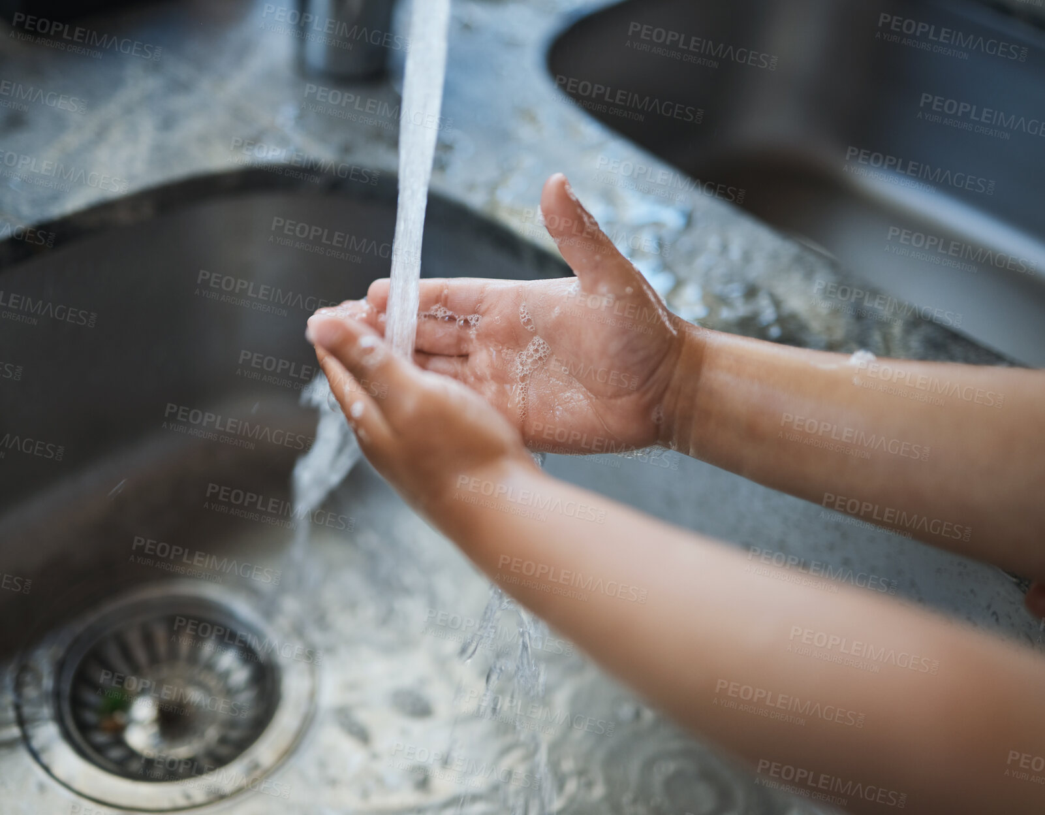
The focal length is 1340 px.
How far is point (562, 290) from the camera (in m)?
0.435
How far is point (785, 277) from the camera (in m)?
0.509
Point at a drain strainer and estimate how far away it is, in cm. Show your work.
Pixel: (165, 699)
Edge pixels: (21, 716), (314, 682)
Size in pixels = sqrt((314 - 21)**2 + (716 - 682)**2) = 295 px
Actual size ~ 11.2 cm
Distance = focal length * actual size / size in pixels = 1340 * 11.2 / 295 = 50.9 cm
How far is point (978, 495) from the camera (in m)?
0.410
